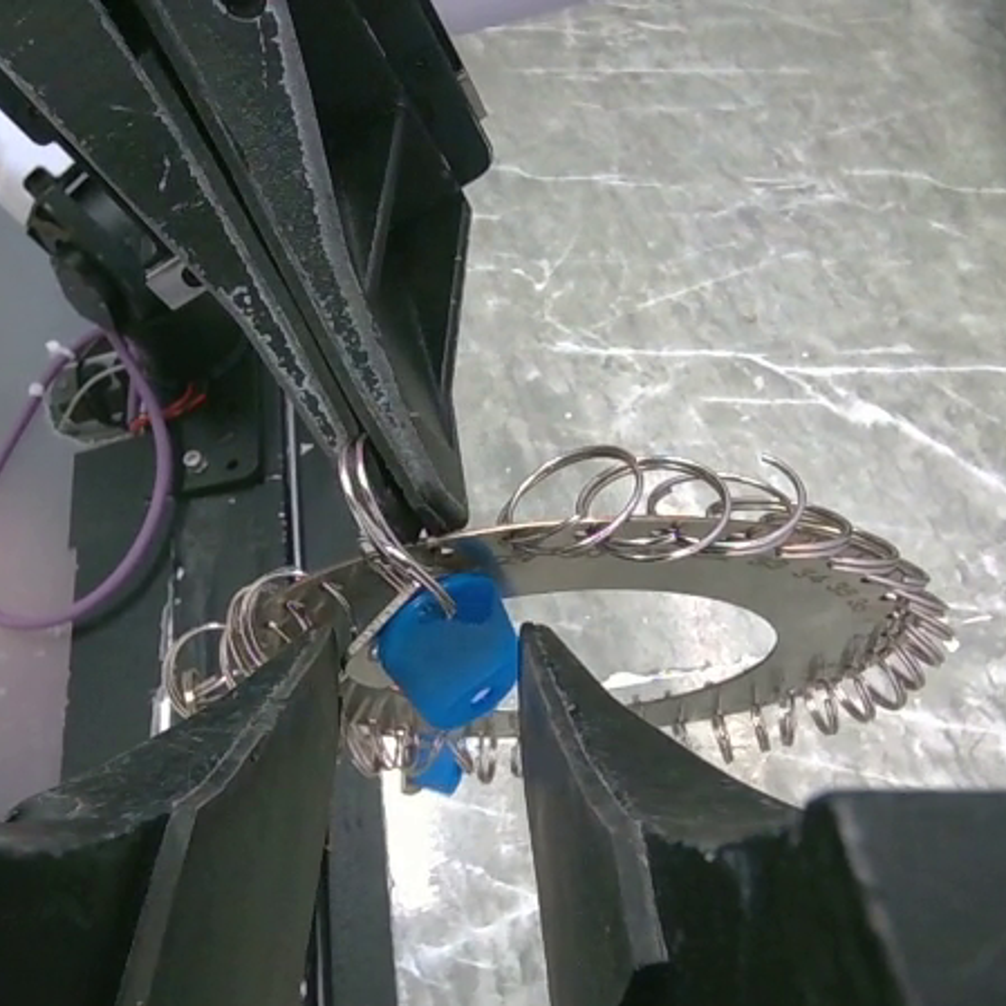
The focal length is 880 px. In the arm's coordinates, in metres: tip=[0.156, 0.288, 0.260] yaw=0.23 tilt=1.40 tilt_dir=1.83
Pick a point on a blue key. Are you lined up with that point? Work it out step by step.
Blue key: pixel (440, 650)
Spot straight below the gripper: (424, 642)
Gap right in the image ≈ 0.004 m
Gap up in the image ≈ -0.004 m
Image right, in the arm's axes = (cos(yaw), sin(yaw)) = (cos(0.23), sin(0.23)) = (0.974, 0.228)
Image up, in the arm's axes = (-sin(yaw), cos(yaw)) = (-0.228, 0.974)
Move = gap right * image right + gap up * image up = 0.004 * (0.974, 0.228) + (-0.004) * (-0.228, 0.974) = (0.005, -0.003) m
Target = tip + move = (0.156, 0.288) + (0.005, -0.003) = (0.161, 0.285) m
Distance to move = sqrt(0.005^2 + (-0.003)^2) = 0.006 m
Lined up (within 0.02 m)? 0.006 < 0.02, so yes
